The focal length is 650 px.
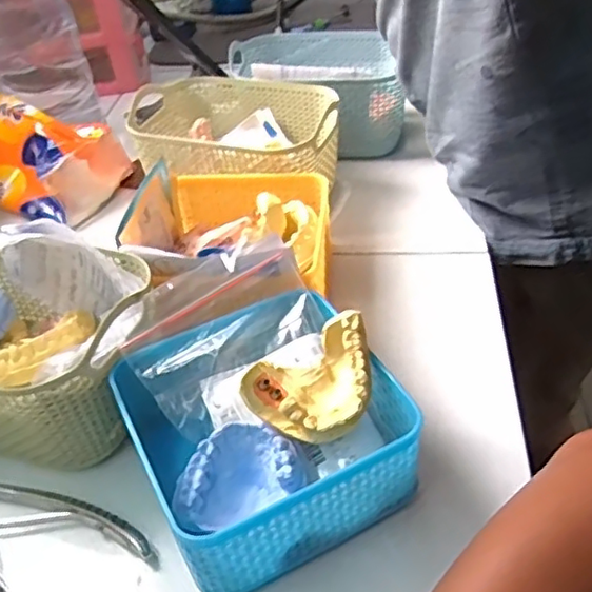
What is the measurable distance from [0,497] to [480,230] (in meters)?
0.392

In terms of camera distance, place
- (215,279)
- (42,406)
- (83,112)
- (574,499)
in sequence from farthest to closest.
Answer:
(83,112)
(215,279)
(42,406)
(574,499)

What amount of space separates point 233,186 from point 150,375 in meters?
0.202

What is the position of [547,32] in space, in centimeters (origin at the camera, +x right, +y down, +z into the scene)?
(15.4, -16.1, 40.1)

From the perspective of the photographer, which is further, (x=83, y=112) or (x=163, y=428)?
(x=83, y=112)

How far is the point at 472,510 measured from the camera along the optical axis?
13.46 inches

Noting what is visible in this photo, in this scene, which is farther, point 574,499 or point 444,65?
point 444,65

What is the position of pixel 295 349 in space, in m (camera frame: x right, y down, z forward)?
(0.000, 0.030, 0.367)

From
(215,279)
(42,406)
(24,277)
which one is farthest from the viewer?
(24,277)

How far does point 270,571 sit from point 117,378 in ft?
0.427

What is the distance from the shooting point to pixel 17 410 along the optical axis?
13.28 inches

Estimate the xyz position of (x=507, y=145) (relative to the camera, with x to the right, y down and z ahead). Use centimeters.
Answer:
(14.9, -10.6, 46.1)

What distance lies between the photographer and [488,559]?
0.848ft

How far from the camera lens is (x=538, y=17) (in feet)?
1.294

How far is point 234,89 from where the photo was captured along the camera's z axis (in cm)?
60.2

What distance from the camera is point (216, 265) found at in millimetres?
378

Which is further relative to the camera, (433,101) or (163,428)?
(433,101)

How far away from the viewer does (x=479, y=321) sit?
451mm

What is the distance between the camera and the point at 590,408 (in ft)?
4.319

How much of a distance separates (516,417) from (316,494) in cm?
14.9

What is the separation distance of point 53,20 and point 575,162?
1.517 ft

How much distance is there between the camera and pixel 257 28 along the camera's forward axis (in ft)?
2.997

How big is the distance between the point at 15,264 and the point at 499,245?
361 mm
